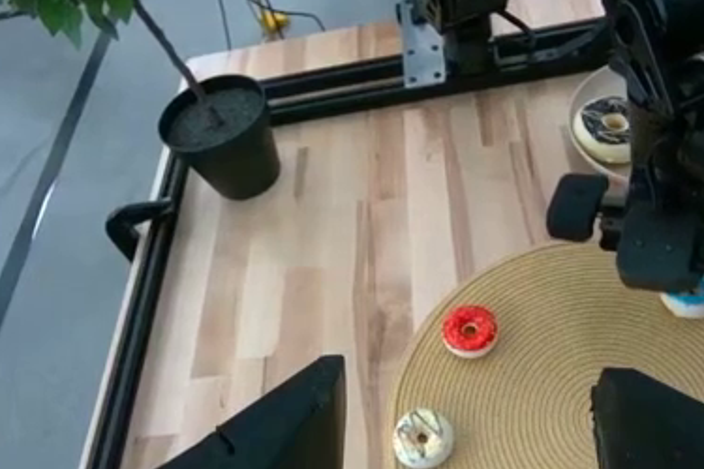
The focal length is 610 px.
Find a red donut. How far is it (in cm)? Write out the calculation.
Position in the image: (472, 329)
Edge pixels: (442, 332), (496, 332)
Size in the image = 496 - 442 = 54 px
Physical size ≈ 4.8 cm
Distance = focal length * physical size / size in the image = 610 * 4.8 / 54 = 54.2 cm
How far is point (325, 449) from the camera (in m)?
0.088
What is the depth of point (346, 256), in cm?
63.1
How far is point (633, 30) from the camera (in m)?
0.345
